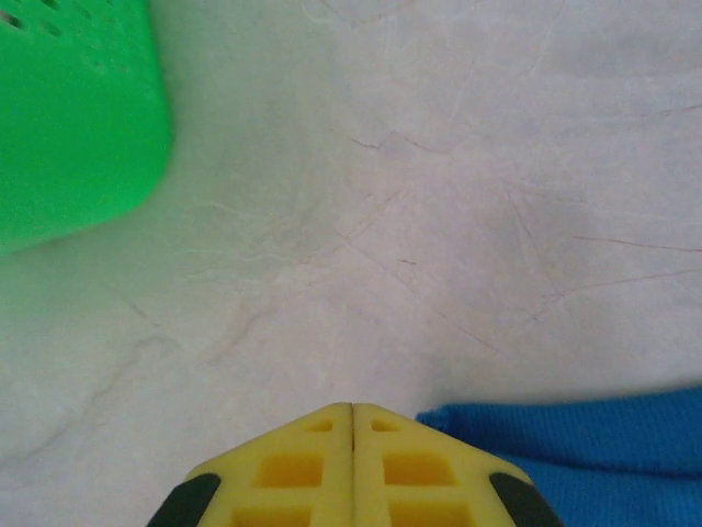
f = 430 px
> depth from camera for the spot at (92, 65)
(Unit: mm)
122
> depth from camera for the spot at (174, 204)
(Unit: mm)
173
> depth from camera for the spot at (490, 429)
(Unit: mm)
131
> depth from camera for the spot at (344, 251)
(Unit: mm)
147
> depth from camera for the spot at (56, 408)
(Unit: mm)
213
> depth from camera for the spot at (543, 404)
(Unit: mm)
127
